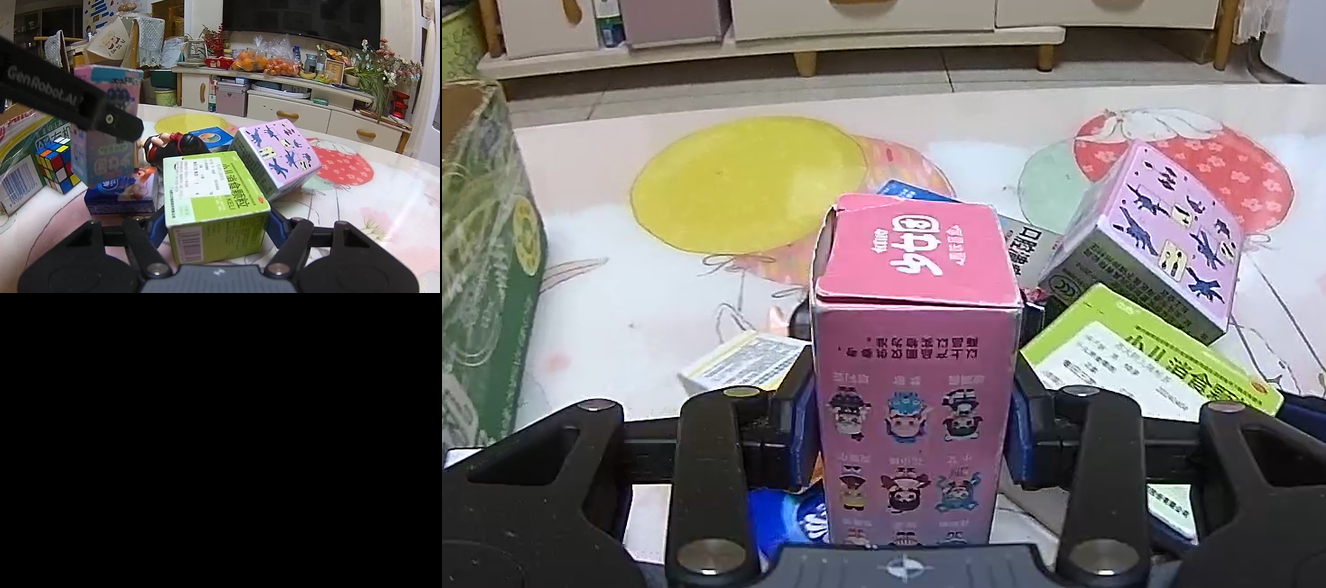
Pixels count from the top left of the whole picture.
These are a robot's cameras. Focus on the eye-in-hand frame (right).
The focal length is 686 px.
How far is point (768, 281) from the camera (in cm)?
30.8
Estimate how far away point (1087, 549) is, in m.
0.067
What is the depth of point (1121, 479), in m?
0.079
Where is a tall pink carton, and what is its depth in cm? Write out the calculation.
Position in the image: (919, 350)
Opposite edges: (814, 365), (1012, 386)
Apparent size = √((1012 - 814)² + (386 - 365)²) = 199 px
True size ≈ 3.5 cm
Depth = focal length · true size / apparent size = 686 · 3.5 / 199 = 12.1 cm
